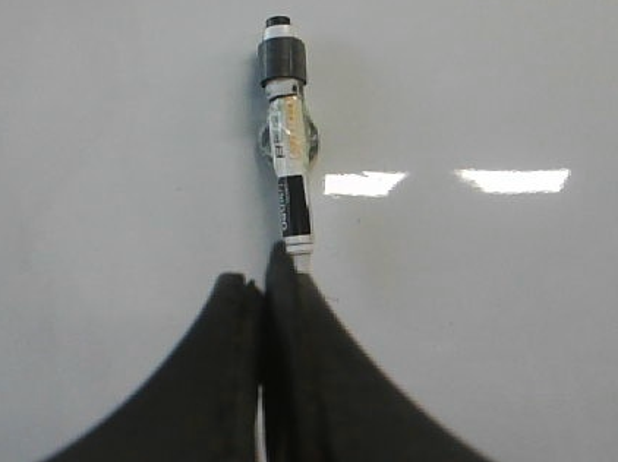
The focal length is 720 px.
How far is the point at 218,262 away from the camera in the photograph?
0.363 m

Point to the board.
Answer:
(18, 62)

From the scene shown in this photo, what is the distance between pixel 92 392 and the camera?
35.9 cm

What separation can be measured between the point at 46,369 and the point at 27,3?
18.8 centimetres

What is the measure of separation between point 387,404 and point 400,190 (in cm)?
29.1

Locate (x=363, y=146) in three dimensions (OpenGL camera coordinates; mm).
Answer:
(28, 43, -369)

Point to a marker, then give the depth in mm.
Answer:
(287, 142), 342 mm

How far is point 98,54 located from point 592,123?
0.256m

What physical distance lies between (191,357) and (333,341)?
2.0 cm

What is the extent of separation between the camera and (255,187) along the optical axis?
14.35 inches

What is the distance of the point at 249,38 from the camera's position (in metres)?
0.367

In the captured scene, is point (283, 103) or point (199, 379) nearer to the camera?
point (199, 379)

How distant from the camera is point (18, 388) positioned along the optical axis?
35.7 centimetres

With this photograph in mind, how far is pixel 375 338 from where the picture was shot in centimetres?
36.7

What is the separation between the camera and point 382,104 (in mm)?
370

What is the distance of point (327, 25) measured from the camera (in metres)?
0.369

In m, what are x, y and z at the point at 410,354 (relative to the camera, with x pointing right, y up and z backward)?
(0.050, -0.060, -0.367)

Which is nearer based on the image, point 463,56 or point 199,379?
point 199,379
